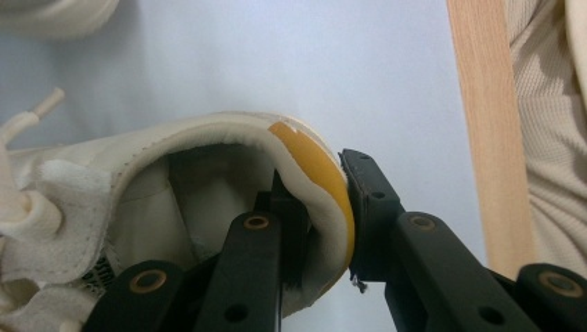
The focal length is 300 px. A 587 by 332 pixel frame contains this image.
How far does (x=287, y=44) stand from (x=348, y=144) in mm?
55

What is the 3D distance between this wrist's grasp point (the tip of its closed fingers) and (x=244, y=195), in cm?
3.1

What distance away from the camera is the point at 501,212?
0.570 ft

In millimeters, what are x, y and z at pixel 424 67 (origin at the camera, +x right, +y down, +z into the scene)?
(62, -47, 143)

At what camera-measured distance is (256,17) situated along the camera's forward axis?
138 millimetres

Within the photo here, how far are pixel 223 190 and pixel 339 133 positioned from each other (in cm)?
6.2

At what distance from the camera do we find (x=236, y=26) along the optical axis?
0.453 feet

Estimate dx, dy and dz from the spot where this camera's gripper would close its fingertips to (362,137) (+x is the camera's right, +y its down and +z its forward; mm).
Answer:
(24, -21, 32)

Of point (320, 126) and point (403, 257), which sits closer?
point (403, 257)

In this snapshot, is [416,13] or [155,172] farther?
[416,13]

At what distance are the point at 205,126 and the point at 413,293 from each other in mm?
60

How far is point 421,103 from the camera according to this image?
5.69 inches

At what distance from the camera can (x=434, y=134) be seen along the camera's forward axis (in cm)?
14.6

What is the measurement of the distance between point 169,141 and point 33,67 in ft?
0.395

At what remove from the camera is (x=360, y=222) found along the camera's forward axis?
7.5cm

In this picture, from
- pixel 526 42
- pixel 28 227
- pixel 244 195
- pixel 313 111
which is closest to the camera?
pixel 28 227

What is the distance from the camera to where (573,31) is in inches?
7.69

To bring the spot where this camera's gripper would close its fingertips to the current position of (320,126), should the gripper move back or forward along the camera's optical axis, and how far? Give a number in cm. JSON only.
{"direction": "forward", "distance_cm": 3.1}

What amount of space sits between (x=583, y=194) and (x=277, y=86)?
0.766 feet

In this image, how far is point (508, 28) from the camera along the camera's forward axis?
21.1 centimetres

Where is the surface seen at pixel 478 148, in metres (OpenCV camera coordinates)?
(0.104, -0.010, 0.169)

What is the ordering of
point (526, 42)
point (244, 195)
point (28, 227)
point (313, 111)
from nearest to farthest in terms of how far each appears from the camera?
1. point (28, 227)
2. point (244, 195)
3. point (313, 111)
4. point (526, 42)

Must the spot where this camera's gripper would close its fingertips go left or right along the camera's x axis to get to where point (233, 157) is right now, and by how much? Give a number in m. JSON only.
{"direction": "left", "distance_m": 0.033}

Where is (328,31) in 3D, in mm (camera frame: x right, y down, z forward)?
(16, -63, 139)

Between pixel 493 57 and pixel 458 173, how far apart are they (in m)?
0.072

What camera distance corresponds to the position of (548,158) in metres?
0.212

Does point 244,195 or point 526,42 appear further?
point 526,42
